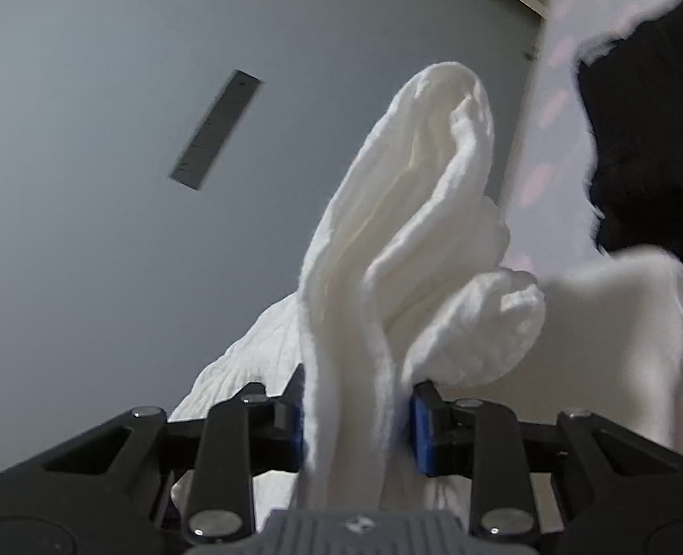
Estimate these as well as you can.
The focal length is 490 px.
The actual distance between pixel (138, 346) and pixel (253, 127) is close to 0.7m.
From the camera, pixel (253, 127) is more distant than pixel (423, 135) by 1.3m.
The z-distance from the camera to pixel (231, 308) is 1.3m.
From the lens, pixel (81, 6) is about 1.3m away.
